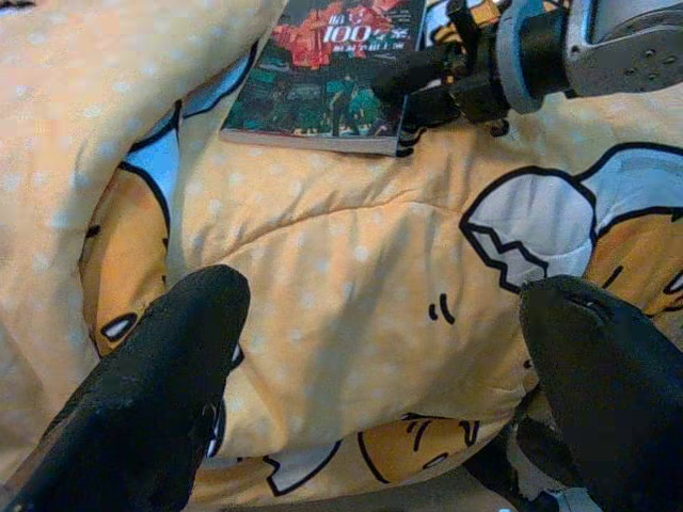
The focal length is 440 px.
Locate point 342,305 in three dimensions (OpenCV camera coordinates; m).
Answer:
(-0.002, 0.033, 0.314)

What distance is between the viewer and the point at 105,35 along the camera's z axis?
30.7cm

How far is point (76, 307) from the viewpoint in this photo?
249 millimetres

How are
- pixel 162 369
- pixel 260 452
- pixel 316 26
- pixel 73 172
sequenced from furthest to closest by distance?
pixel 316 26 > pixel 260 452 > pixel 73 172 > pixel 162 369

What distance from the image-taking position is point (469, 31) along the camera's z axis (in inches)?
10.62

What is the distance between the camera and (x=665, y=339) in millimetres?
70

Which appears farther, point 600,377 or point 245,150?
point 245,150

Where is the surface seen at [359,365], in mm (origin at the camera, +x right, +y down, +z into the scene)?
(11, 84, 345)

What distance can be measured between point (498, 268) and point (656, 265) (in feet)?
0.49

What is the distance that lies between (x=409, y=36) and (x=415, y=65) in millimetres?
86

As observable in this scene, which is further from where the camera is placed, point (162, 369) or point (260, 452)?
point (260, 452)

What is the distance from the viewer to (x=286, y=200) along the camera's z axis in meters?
0.30

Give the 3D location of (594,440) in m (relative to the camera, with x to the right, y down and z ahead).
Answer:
(0.042, 0.030, 0.073)

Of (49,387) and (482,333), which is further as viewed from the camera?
(482,333)

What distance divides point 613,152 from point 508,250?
0.12 m

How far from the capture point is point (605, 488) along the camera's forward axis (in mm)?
70

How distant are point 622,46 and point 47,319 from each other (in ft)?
1.12

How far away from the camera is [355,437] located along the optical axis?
0.52 meters

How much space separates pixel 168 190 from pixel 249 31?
0.579ft

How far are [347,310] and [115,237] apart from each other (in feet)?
0.52

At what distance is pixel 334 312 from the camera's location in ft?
1.03

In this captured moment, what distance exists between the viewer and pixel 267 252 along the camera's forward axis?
11.52 inches

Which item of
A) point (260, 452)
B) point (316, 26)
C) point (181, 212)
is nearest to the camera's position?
point (181, 212)
